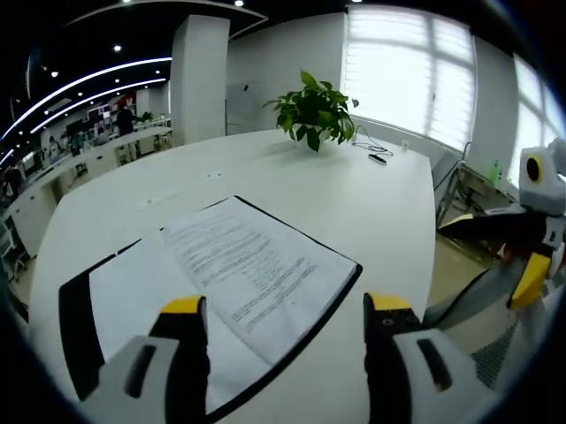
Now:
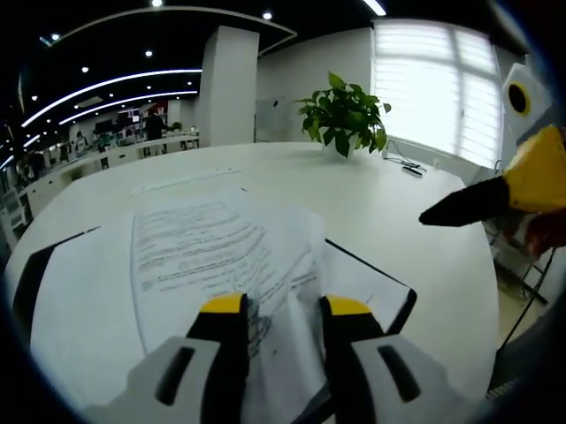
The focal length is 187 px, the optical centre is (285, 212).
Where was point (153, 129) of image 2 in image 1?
[124, 123]
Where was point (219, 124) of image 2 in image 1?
[191, 113]
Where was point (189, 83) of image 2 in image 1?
[158, 72]
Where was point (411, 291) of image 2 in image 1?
[358, 265]
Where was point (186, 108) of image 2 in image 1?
[154, 96]
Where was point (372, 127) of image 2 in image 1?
[341, 122]
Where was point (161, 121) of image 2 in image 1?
[130, 113]
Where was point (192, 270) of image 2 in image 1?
[230, 267]
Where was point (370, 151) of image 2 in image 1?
[339, 142]
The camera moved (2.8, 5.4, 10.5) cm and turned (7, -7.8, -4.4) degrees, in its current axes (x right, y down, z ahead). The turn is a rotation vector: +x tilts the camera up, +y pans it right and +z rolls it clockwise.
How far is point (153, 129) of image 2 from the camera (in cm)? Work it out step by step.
In image 1: (124, 123)
Lens distortion: too large to triangulate
Estimated depth: about 308.5 cm
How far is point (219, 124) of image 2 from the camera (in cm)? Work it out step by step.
In image 1: (191, 113)
Lens distortion: too large to triangulate
Estimated depth: about 237.9 cm
